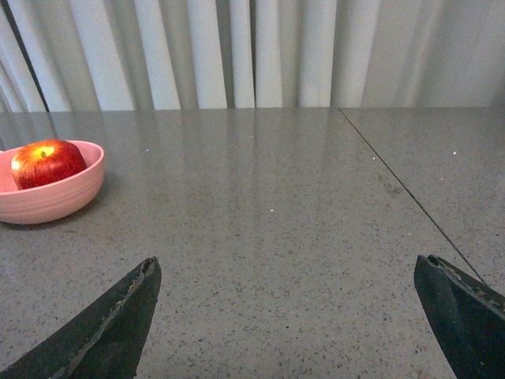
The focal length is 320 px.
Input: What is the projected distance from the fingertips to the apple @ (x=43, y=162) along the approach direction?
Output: Approximately 20.9 cm
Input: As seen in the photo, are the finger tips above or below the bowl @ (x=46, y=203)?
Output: Below
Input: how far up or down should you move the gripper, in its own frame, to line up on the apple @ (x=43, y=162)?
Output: 6.0 cm down
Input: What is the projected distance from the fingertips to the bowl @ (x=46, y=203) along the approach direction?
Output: Approximately 16.4 cm
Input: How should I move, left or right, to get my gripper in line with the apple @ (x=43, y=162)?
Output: Left
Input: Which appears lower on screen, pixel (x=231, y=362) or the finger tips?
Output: Pixel (x=231, y=362)
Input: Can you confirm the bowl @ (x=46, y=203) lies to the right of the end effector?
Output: Nope
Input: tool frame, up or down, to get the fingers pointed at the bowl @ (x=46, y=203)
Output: Down
